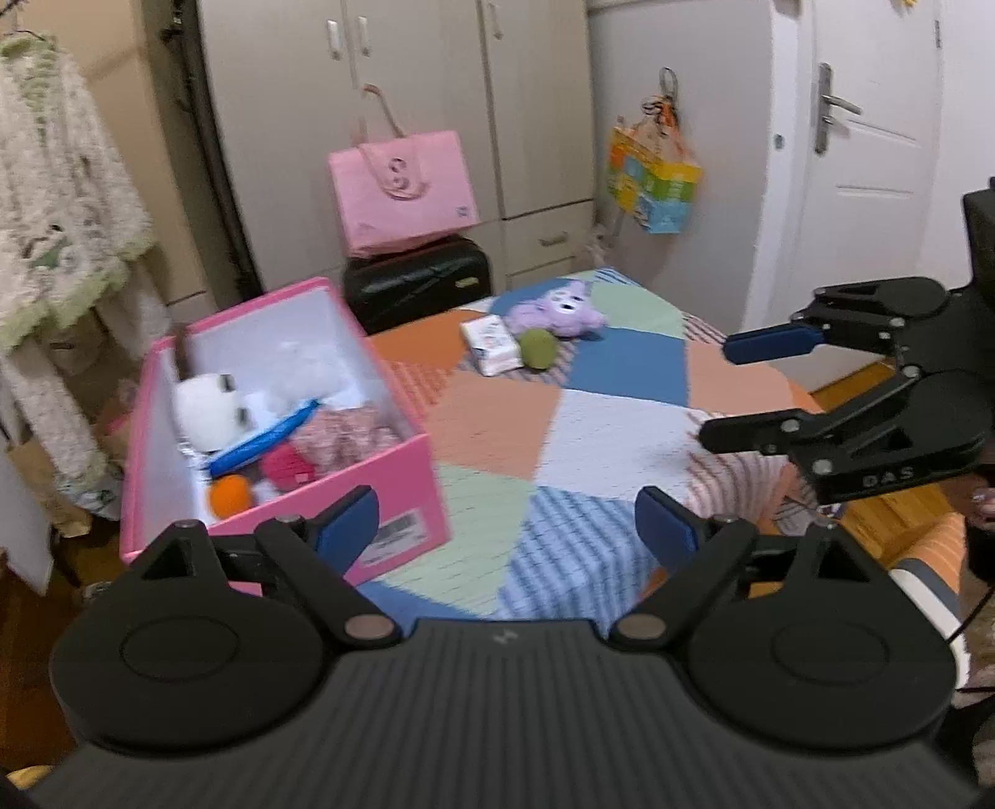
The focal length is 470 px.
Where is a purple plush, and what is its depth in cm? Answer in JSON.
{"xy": [564, 310], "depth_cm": 50.2}
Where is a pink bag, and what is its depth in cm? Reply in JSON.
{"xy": [402, 192], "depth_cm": 100.1}
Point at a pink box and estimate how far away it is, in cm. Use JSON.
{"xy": [240, 341], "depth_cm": 43.2}
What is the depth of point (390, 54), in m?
0.893
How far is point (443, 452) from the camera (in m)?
0.399
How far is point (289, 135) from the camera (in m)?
0.894
